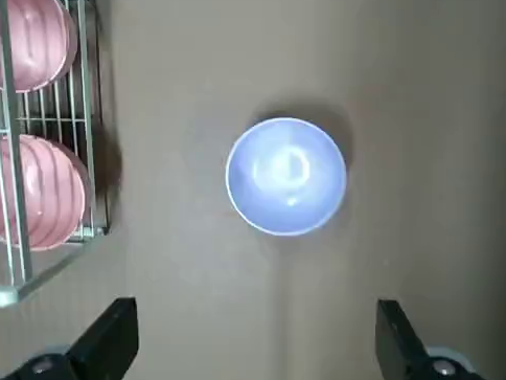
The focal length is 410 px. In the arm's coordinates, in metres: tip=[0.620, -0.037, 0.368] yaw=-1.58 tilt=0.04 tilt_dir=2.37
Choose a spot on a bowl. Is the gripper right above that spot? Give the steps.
Bowl: pixel (285, 175)
Going straight down, the gripper lands at: (287, 170)
Error right in the picture: about -0.002 m
Error up in the picture: about -0.006 m
Picture right, in the arm's axes = (cos(yaw), sin(yaw)) = (cos(-1.58), sin(-1.58)) = (-0.009, -1.000)
Picture up, in the arm's axes = (-sin(yaw), cos(yaw)) = (1.000, -0.009)
Move = error right * picture right + error up * picture up = -0.002 * (-0.009, -1.000) + (-0.006) * (1.000, -0.009) = (-0.006, 0.002) m
Target = tip + move = (0.620, -0.037) + (-0.006, 0.002) = (0.614, -0.035) m
Length of the move = sqrt((-0.006)^2 + 0.002^2) = 0.006 m
Lined up (within 0.02 m)? 0.006 < 0.02, so yes
